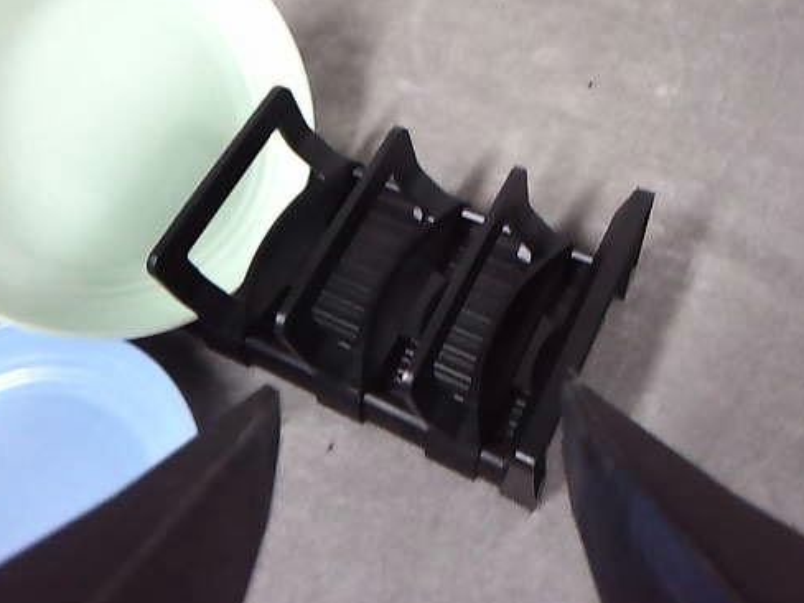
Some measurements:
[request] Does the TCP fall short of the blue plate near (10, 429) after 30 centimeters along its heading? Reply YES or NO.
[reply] NO
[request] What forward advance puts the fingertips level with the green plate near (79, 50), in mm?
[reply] 240
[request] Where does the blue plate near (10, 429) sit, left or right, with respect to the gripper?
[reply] left
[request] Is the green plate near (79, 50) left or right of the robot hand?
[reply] left
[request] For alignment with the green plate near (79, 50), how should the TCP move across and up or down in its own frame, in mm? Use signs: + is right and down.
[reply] -153, -26
